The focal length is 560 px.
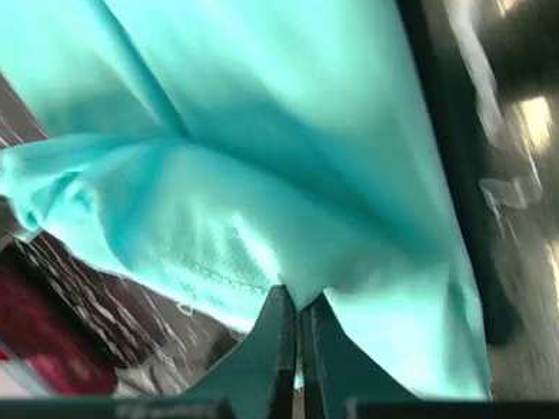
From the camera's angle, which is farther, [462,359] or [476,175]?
[462,359]

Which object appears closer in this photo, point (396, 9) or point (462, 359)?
point (396, 9)

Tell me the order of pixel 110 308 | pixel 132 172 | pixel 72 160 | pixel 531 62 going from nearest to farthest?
pixel 531 62 → pixel 132 172 → pixel 72 160 → pixel 110 308

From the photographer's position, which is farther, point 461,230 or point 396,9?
point 461,230

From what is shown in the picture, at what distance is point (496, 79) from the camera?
0.433 ft

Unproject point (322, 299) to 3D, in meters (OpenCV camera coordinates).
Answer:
(0.010, 0.021, 0.128)

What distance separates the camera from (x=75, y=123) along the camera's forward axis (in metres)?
0.261

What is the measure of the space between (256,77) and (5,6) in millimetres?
139

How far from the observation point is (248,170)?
0.175 metres

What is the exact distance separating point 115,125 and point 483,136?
0.152 meters

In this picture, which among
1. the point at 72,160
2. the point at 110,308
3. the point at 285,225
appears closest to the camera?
the point at 285,225

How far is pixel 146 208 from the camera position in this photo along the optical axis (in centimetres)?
17.7

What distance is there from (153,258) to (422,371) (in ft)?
0.328

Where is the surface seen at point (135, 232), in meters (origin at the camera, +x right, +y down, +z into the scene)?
(-0.045, 0.007, 0.177)

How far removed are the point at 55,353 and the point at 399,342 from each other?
57.7cm

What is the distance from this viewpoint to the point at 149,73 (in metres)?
0.198

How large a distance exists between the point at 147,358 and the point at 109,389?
0.596 ft

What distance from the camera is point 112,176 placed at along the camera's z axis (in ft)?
0.616

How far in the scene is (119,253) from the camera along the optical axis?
0.181 m

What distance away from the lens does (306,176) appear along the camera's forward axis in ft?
0.572

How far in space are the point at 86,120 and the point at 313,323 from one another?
179 millimetres

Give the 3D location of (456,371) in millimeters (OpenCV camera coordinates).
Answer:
(62, 57, 192)

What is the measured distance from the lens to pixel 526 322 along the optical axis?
7.20 inches
